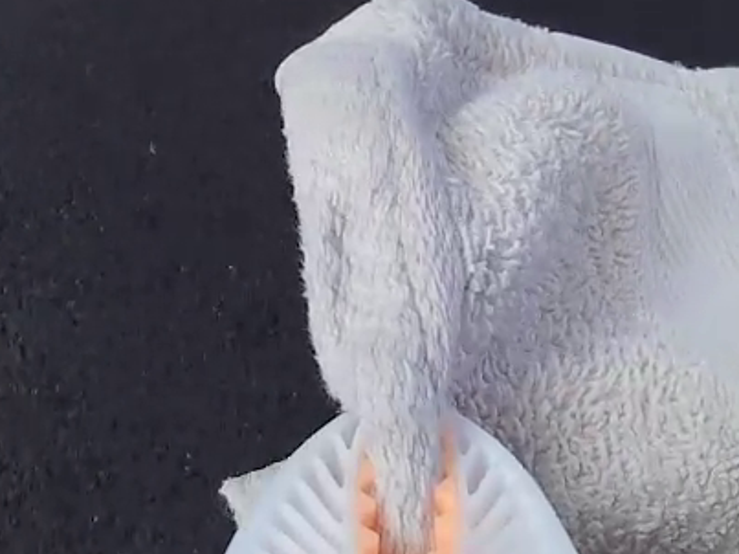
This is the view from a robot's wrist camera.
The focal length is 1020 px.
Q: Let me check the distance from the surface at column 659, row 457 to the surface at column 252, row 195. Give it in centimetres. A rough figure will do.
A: 9 cm
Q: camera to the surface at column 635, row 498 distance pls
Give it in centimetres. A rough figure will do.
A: 13 cm
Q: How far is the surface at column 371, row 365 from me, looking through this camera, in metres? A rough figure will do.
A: 0.12 m
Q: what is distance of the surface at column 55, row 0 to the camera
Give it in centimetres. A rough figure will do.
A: 19 cm
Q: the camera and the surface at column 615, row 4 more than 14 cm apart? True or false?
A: True
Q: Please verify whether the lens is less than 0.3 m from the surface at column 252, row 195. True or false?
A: True
